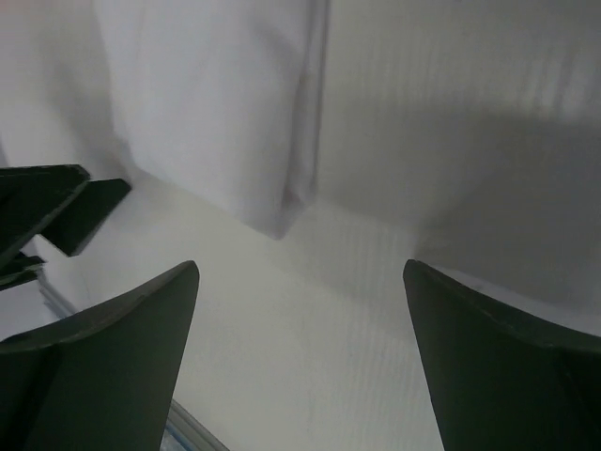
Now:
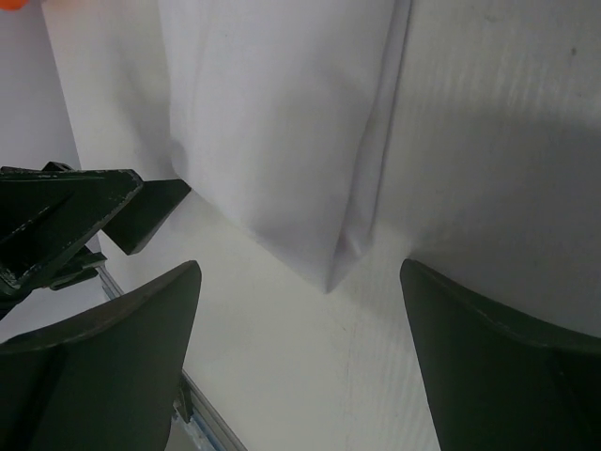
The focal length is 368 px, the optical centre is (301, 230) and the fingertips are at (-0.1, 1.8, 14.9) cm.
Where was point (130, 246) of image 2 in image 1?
[71, 247]
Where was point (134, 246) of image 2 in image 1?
[75, 247]
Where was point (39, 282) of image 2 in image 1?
out of view
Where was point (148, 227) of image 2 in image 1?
[89, 228]
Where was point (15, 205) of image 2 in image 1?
out of view
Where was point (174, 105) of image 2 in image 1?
[115, 94]
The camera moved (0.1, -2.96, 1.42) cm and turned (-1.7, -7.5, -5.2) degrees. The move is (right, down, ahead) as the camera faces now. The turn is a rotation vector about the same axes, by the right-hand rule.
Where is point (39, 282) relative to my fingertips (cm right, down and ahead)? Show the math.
Match in image 1: out of view, so can't triangulate
Depth ≈ 19.9 cm
Right of the camera ≈ -14.4 cm
Down from the camera ≈ 2.8 cm
From the fingertips = (right, down, depth) - fingertips = (-14.4, 2.8, 19.9) - (-0.1, 1.8, 14.9) = (-14.3, 1.0, 5.0) cm
Between the fingers? no
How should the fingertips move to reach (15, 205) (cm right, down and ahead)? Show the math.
Match in image 1: out of view, so can't triangulate
Depth ≈ 19.7 cm
Right of the camera ≈ -15.5 cm
Down from the camera ≈ -1.4 cm
From the fingertips = (right, down, depth) - fingertips = (-15.5, -1.4, 19.7) - (-0.1, 1.8, 14.9) = (-15.4, -3.2, 4.8) cm
Between the fingers? no
